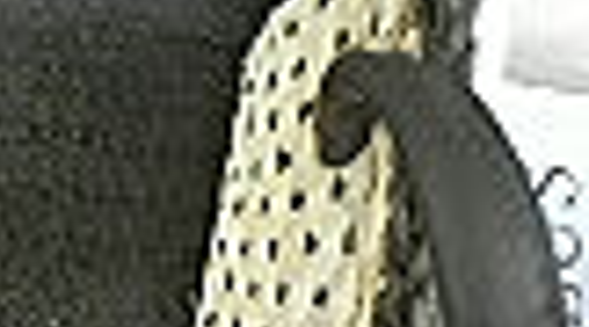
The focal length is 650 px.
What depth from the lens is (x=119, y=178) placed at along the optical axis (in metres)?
0.277

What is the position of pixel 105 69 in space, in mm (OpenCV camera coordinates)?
(-82, -41, 282)

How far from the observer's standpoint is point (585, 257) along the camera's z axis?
0.728ft

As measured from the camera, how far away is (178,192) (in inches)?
11.22

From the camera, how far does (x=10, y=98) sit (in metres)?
0.267

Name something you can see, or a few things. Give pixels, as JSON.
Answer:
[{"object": "dark loop handle", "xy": [483, 272]}, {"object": "cream woven basket", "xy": [301, 272]}]

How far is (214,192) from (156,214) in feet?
0.090

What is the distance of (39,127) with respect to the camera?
0.269m

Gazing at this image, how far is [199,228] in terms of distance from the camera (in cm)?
28.6

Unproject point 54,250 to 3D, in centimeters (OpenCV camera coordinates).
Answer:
(-9.9, 3.6, 26.5)

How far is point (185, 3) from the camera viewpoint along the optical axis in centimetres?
29.7

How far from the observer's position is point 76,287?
26.6cm
